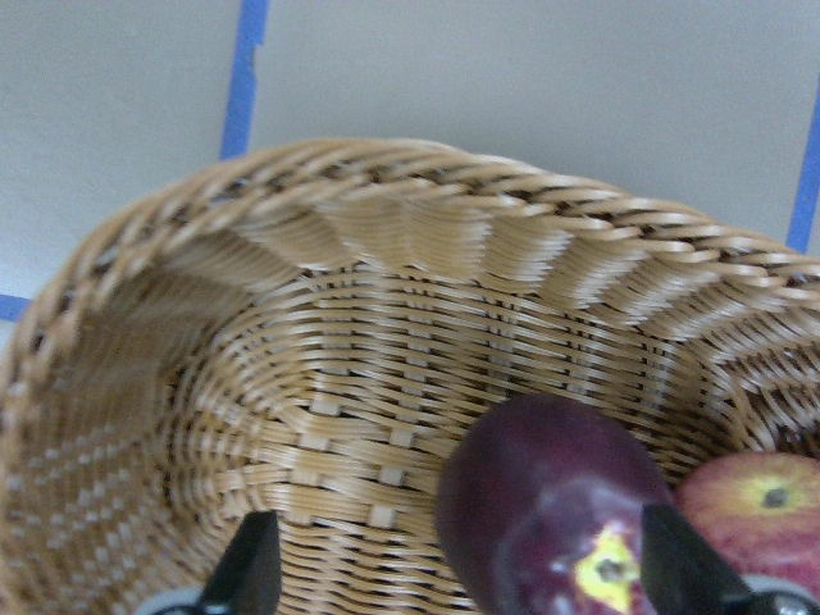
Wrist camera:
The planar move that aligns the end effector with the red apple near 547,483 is 0.03 meters right and 0.01 meters up.
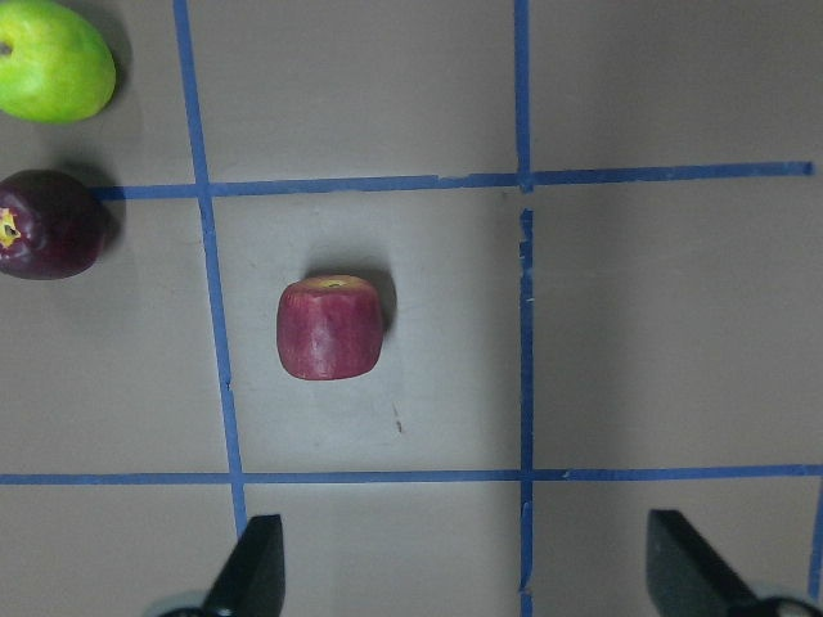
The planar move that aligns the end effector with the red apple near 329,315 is 0.07 meters left and 0.03 meters up.
